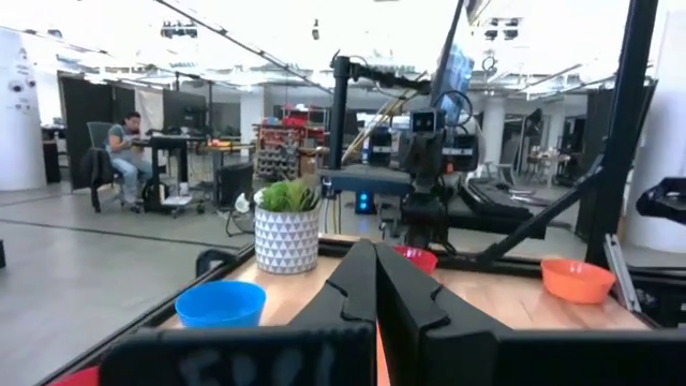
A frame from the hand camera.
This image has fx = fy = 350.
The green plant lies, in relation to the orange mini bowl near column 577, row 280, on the left side of it in the image.
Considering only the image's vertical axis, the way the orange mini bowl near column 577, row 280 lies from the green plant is down.
